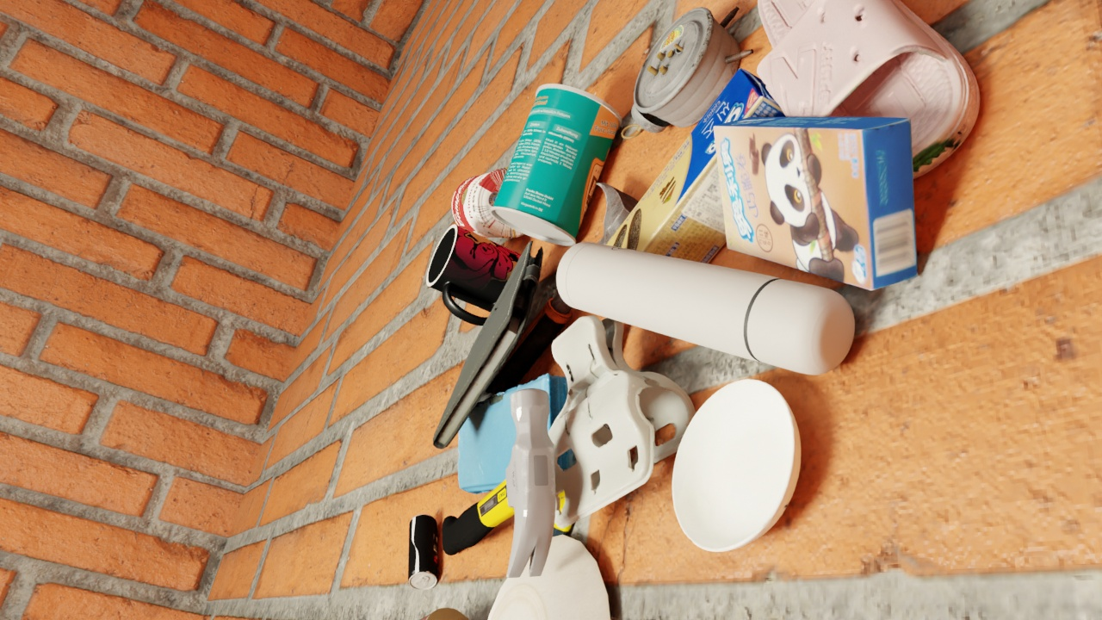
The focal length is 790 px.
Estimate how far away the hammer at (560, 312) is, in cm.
81.3
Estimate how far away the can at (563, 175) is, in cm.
85.6
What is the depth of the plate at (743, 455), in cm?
47.2
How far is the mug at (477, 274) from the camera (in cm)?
95.7
